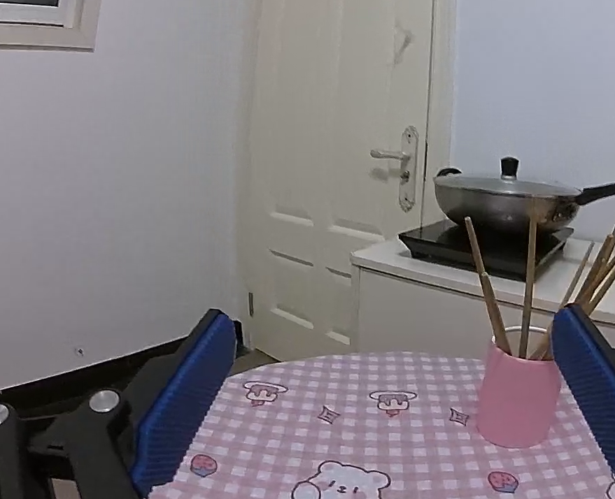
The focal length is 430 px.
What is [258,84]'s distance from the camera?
167.1cm

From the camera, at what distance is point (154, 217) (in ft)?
5.381

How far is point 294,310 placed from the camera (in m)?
1.749

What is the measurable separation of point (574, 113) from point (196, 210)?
1.438 metres

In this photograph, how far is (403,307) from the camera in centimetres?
76.6

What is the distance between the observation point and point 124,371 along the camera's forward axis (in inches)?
63.99

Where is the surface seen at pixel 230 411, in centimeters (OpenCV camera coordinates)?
(-9.1, 18.1, 45.8)

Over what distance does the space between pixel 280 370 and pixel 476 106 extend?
901 millimetres

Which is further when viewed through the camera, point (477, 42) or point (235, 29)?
point (235, 29)

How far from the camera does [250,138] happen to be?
1.756m

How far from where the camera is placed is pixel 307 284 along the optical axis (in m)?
1.665

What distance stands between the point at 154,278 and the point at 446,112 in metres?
1.266

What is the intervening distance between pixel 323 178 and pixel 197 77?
26.91 inches

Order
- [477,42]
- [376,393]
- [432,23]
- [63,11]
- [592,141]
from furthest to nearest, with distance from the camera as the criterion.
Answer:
[63,11] → [432,23] → [477,42] → [592,141] → [376,393]

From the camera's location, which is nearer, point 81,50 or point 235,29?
point 81,50

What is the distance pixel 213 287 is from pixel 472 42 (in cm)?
143.8

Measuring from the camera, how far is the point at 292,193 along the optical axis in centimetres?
163.4

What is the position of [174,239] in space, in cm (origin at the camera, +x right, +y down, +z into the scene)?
(-54.9, -3.0, 172.6)

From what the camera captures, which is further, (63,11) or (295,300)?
(295,300)

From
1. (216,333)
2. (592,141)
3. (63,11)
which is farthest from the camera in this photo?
(63,11)

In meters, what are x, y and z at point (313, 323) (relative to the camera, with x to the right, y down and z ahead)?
(0.019, 0.291, 1.683)

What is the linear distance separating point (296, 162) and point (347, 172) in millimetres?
250

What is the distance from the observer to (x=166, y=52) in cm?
150.3
